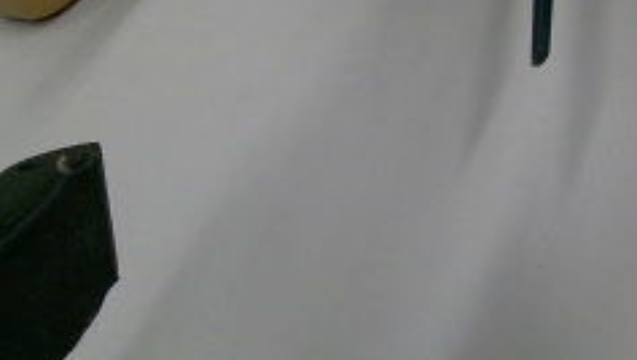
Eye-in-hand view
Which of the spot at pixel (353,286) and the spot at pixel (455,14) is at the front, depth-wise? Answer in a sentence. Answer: It's the spot at pixel (353,286).
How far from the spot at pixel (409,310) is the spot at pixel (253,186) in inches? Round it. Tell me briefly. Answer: Best guess: 3 in.
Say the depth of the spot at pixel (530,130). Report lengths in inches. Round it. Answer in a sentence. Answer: It's roughly 8 in from the lens.
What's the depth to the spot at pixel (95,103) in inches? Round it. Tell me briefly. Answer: About 10 in from the camera.
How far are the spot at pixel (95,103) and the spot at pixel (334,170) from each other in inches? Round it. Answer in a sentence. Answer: The distance is about 4 in.
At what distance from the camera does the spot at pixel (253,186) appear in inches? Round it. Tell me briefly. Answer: Roughly 9 in from the viewpoint.
